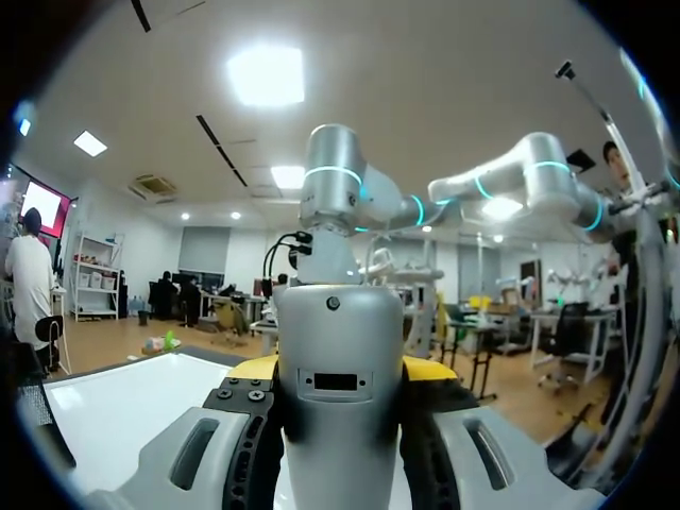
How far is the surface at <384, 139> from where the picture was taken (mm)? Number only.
2201
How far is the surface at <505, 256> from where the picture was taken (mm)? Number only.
4301
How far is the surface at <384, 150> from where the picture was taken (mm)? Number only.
2393
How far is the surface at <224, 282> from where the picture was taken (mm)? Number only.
4601
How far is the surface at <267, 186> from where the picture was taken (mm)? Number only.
3341
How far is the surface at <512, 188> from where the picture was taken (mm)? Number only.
432
